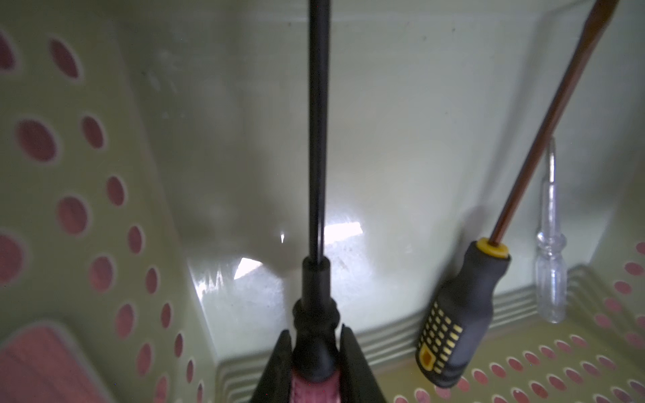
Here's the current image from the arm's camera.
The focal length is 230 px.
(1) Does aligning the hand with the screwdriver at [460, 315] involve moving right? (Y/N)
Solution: Y
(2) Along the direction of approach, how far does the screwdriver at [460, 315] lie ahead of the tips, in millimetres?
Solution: about 24 mm
